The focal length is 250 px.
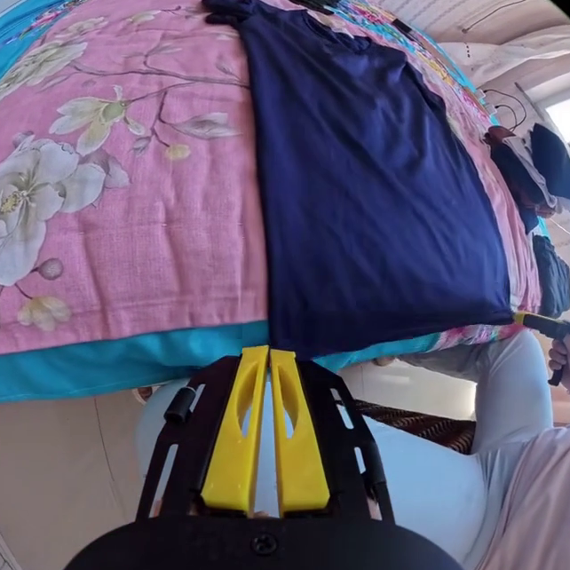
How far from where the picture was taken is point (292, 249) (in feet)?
0.678

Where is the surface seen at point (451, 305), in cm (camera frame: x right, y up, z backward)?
(23.0, -1.7, -30.5)

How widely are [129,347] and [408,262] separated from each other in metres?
0.285

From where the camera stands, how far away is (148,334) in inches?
6.57

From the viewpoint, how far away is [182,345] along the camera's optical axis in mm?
180

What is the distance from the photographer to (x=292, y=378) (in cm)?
9.5

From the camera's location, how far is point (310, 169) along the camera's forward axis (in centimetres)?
23.1

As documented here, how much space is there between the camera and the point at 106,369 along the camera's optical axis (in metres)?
0.171

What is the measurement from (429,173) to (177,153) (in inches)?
13.22

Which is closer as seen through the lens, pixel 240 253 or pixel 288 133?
pixel 240 253

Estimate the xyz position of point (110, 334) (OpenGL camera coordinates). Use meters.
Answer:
(-0.127, -0.029, -0.153)

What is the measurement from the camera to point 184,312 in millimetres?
174

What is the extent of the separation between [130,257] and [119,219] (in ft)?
0.097

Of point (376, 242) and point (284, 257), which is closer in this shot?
point (284, 257)

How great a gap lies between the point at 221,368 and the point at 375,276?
0.191m

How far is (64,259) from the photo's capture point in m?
0.136

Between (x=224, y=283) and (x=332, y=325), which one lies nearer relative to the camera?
(x=224, y=283)

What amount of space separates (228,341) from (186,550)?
16.5cm

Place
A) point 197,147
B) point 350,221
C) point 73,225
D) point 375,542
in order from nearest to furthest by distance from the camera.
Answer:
point 375,542 < point 73,225 < point 197,147 < point 350,221

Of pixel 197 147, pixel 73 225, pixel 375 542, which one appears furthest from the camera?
pixel 197 147

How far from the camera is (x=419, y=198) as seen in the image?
29.7 cm

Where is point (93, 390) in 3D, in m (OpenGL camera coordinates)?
(-0.183, -0.089, -0.179)

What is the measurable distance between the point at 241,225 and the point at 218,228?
1.8cm
